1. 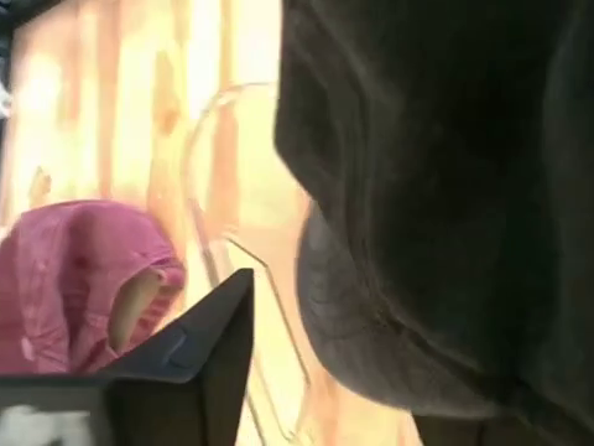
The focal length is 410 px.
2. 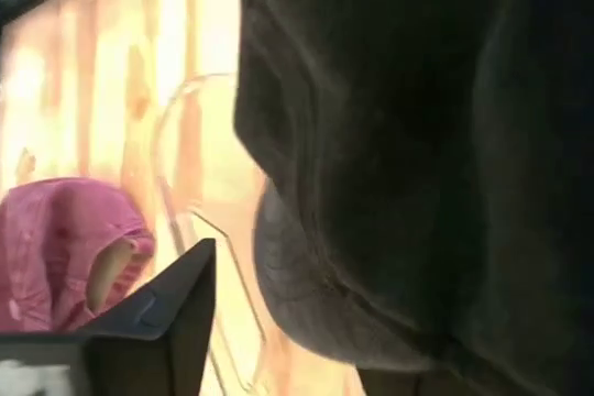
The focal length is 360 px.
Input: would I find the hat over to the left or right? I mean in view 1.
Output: Left
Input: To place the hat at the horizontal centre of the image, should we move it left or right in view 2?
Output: Right
